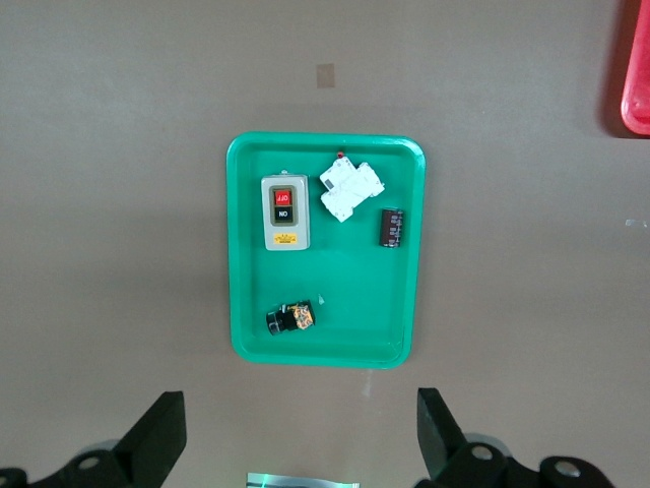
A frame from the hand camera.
Q: How far does the hand need to go straight ahead to be even with the green tray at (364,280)?
a: 808 millimeters b: 417 millimeters
A: b
Q: side-to-side offset of the green tray from fingertips
a: right by 62 millimeters b: left by 62 millimeters
A: a
